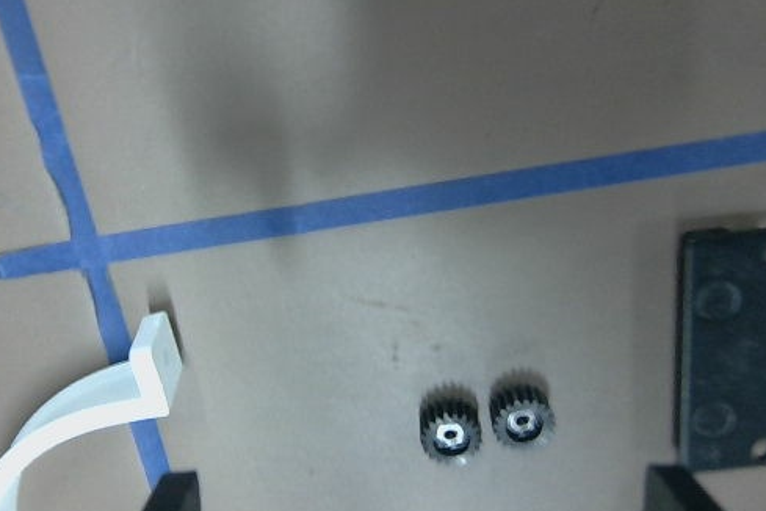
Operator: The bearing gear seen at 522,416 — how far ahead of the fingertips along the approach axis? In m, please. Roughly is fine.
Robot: 0.10 meters
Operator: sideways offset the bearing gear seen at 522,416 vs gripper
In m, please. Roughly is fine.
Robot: Right 0.05 meters
